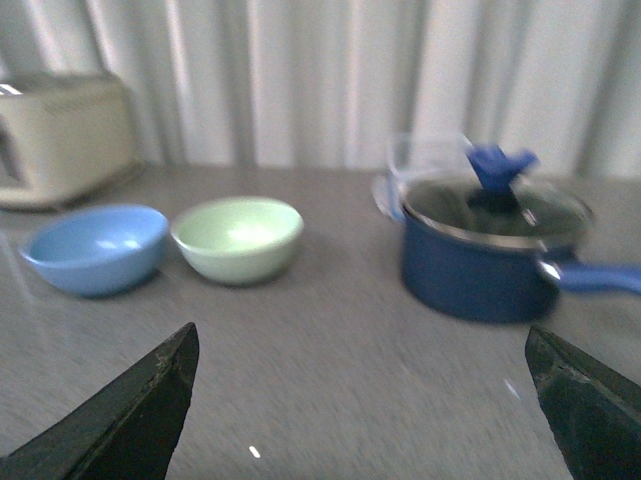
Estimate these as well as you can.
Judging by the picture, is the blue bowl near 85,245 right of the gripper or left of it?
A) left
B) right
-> A)
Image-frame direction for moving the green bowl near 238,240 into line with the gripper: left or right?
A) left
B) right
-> B)
